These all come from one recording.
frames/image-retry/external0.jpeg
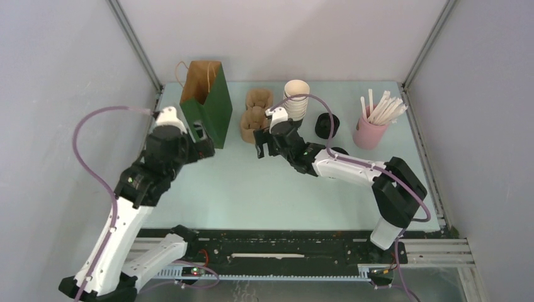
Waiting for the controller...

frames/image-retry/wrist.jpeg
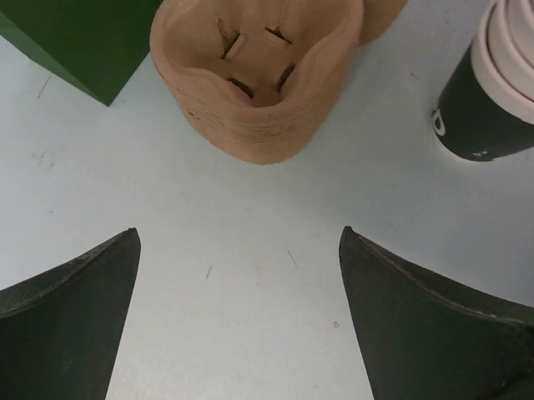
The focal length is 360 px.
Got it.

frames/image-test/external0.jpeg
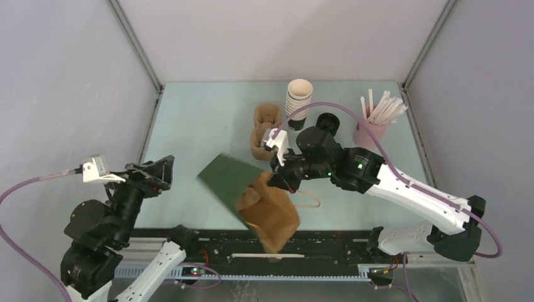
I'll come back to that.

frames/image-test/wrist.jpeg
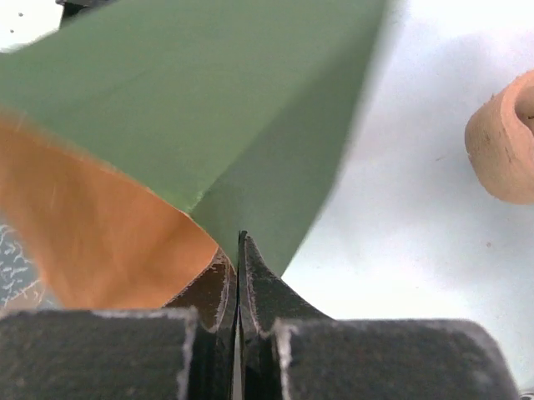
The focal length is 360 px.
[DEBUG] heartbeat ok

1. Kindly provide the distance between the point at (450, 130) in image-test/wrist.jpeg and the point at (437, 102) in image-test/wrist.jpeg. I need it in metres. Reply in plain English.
Approximately 0.04 m.
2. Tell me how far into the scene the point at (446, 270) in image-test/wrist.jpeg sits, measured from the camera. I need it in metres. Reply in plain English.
Looks like 0.40 m.
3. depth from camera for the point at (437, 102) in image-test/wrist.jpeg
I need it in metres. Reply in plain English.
Approximately 0.42 m.
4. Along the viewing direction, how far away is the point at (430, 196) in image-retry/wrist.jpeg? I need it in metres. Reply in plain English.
It's roughly 0.29 m from the lens.
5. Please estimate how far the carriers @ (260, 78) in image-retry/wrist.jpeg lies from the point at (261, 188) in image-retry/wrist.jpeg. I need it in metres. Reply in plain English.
Estimated: 0.09 m.
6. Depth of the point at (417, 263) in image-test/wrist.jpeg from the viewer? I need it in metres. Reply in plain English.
It's roughly 0.40 m from the lens.
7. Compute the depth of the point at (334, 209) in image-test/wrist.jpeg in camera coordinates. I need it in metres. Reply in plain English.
It's roughly 0.42 m from the lens.
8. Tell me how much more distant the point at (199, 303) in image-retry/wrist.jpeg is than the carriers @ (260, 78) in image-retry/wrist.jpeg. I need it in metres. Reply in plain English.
I'd say 0.05 m.
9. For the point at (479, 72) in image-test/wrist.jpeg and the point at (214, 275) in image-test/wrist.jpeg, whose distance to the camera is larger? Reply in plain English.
My answer is the point at (479, 72) in image-test/wrist.jpeg.
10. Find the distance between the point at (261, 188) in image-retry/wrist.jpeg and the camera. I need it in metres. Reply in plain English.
Roughly 0.30 m.
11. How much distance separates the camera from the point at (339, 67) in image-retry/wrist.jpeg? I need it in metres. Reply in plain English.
Maybe 0.19 m.
